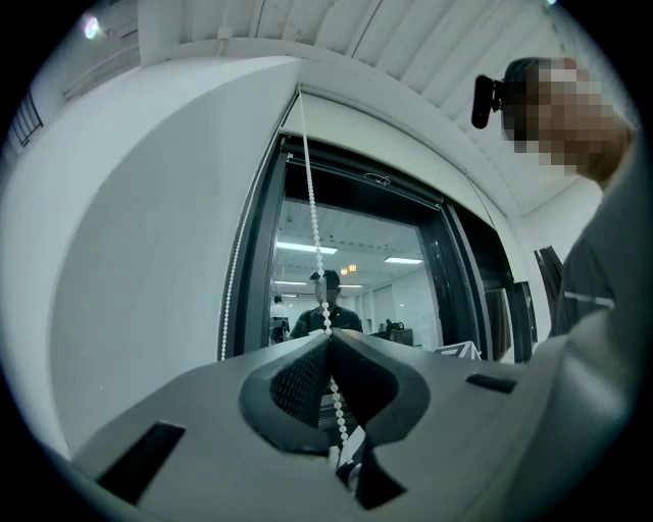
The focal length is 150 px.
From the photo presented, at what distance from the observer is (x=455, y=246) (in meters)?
0.59

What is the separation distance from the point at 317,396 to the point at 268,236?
1.024 ft

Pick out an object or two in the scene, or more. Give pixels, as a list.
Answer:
- chain [311,204]

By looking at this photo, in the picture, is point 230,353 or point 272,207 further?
point 272,207

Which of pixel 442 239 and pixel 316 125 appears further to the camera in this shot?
pixel 442 239

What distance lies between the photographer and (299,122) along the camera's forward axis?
45.5cm

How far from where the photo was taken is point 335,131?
509 mm

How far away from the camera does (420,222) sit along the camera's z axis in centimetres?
75.6

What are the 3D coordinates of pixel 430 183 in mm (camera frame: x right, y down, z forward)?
(506, -371, 622)

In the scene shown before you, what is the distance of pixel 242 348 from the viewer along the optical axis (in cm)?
23.1

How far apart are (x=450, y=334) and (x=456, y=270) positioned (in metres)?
0.30

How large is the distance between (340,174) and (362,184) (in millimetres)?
97

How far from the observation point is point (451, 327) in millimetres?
552

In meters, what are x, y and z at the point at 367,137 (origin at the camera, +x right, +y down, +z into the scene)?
(0.192, -0.563, 0.587)

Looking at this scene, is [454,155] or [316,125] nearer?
[316,125]

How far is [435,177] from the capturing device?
68.7 cm

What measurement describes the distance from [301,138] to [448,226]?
762 millimetres

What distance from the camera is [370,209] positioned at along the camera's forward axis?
65.9 cm
